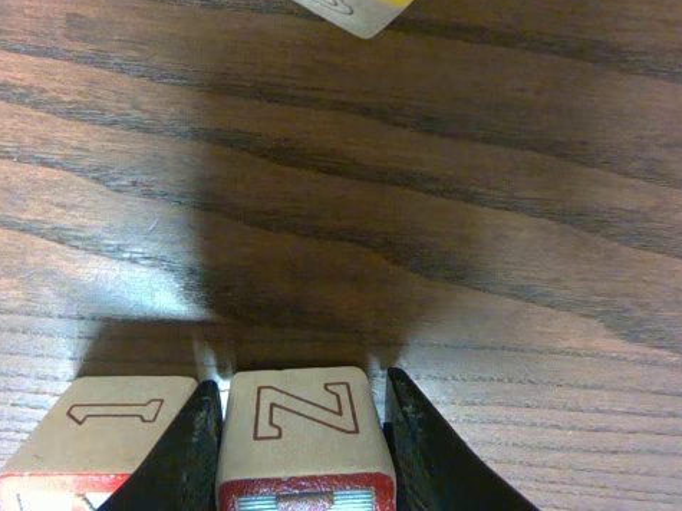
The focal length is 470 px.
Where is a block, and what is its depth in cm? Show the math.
Location: (303, 448)
Edge pixels: (223, 439), (384, 439)
Apparent span = 384 - 223 = 161 px
True span: about 2.8 cm
Distance from the camera = focal length * true span / apparent span = 470 * 2.8 / 161 = 8.2 cm
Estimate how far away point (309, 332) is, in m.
0.102
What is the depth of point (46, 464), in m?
0.081
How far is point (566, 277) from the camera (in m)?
0.097
